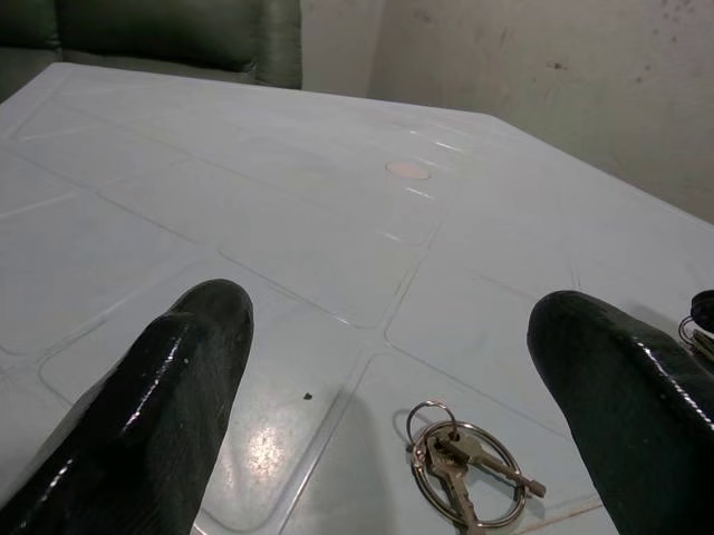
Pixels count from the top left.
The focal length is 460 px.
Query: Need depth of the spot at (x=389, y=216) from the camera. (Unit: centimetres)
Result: 37.3 cm.
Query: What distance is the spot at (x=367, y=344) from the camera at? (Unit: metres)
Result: 0.224 m.
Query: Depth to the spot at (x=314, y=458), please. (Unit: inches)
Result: 6.4 in.
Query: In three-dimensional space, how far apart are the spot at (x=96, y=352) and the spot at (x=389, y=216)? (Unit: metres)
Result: 0.242 m.
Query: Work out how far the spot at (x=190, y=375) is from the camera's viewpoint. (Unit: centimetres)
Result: 6.8 cm.
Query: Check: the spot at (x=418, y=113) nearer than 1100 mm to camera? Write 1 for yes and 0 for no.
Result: 1
